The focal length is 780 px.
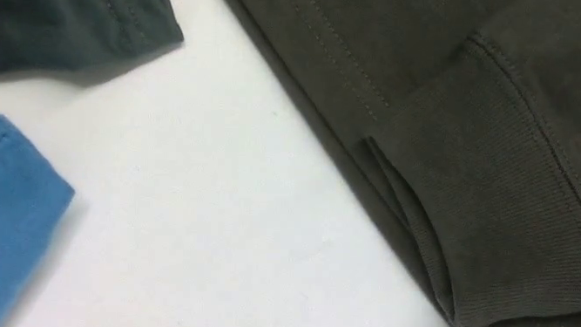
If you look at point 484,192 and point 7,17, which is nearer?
point 484,192

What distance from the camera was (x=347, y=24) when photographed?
28.0cm

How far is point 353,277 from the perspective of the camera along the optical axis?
271 millimetres

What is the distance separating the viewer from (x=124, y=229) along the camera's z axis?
0.944 ft

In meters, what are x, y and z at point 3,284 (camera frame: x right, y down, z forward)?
(-0.092, 0.039, 0.270)

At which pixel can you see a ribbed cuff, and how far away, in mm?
(508, 205), 261 mm

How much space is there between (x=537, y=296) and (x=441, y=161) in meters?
0.056

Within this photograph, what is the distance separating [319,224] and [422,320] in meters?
0.048

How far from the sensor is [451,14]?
0.899 ft

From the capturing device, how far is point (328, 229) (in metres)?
0.275

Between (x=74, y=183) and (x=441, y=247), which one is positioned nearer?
(x=441, y=247)

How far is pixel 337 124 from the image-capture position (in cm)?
27.7

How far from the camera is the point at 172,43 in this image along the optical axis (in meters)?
0.290

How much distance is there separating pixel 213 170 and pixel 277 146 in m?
0.024

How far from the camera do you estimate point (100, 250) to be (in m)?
0.288

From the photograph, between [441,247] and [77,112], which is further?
[77,112]

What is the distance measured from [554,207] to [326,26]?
4.04 inches

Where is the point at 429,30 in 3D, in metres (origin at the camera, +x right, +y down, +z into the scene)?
(0.049, -0.047, 0.275)
